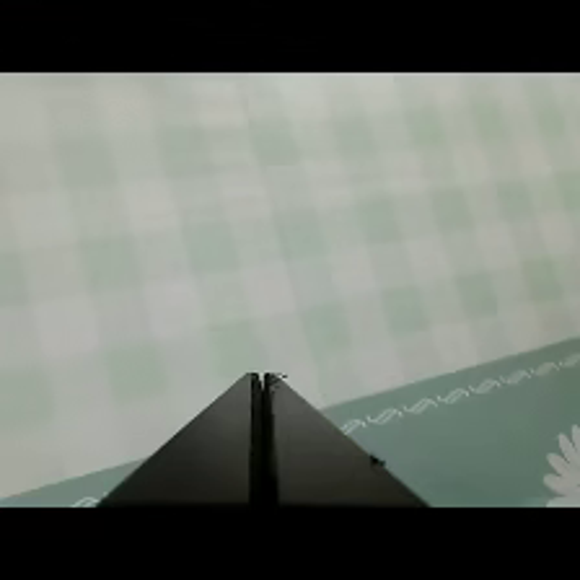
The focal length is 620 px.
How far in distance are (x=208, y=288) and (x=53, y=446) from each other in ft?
0.509

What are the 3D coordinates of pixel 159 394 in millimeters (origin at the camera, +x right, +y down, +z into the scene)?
(-79, 67, 441)

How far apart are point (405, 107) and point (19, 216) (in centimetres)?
34.9

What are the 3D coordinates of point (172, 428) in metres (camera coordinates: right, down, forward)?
(-0.069, 0.091, 0.439)

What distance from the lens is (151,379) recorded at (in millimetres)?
442

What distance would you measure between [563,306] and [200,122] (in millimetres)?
373

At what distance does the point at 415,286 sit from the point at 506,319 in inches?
3.77

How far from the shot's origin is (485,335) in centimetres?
54.7

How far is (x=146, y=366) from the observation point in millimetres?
443

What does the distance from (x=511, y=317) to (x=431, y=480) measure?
16.9cm

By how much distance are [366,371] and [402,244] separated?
0.387ft

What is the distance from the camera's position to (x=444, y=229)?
1.826 ft

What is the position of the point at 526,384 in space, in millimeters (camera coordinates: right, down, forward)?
(227, 75, 551)

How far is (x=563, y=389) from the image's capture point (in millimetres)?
563

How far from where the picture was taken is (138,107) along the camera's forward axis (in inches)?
18.93

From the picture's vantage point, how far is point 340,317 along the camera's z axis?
503mm

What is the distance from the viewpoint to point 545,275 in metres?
0.585

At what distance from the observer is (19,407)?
0.409 m
